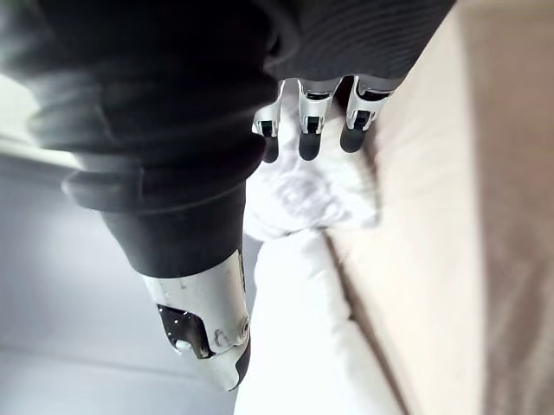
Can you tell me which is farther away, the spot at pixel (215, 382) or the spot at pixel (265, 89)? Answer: The spot at pixel (215, 382) is farther.
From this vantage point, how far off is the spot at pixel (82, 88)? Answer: It's 1.8 inches away.
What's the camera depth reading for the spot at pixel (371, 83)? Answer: It's 4.4 inches away.
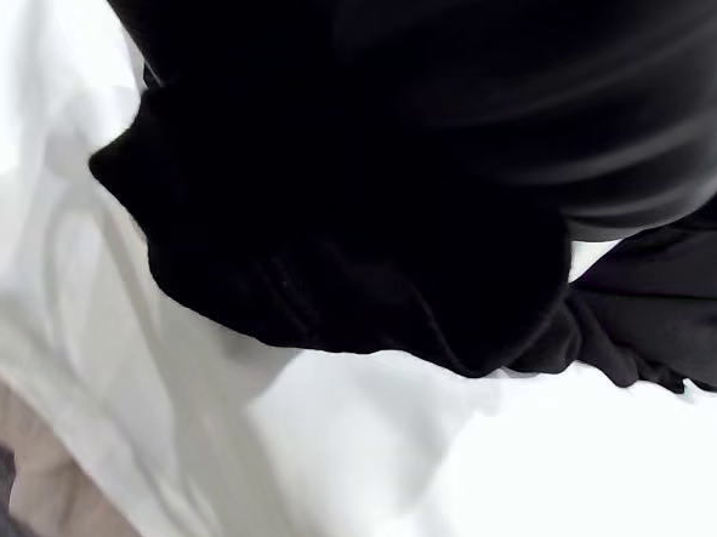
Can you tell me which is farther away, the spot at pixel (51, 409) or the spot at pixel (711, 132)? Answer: The spot at pixel (51, 409) is farther.
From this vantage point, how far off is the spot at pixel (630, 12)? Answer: It's 1.9 inches away.
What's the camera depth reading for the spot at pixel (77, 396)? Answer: It's 5.8 inches away.
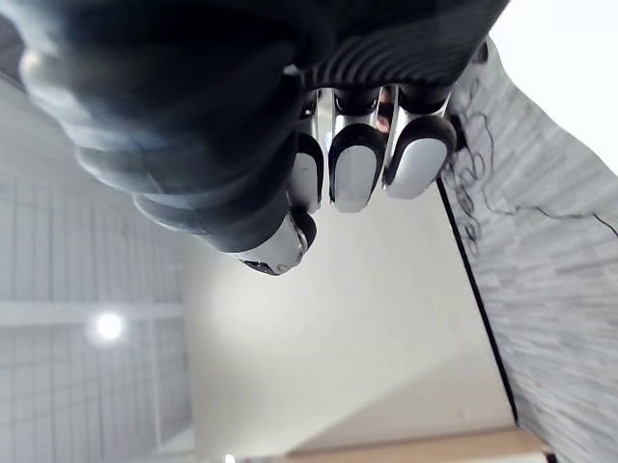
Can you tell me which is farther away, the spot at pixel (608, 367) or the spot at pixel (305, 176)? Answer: The spot at pixel (608, 367) is farther.
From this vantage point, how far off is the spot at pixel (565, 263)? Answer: It's 44.0 inches away.
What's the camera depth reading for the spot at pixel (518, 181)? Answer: It's 51.7 inches away.
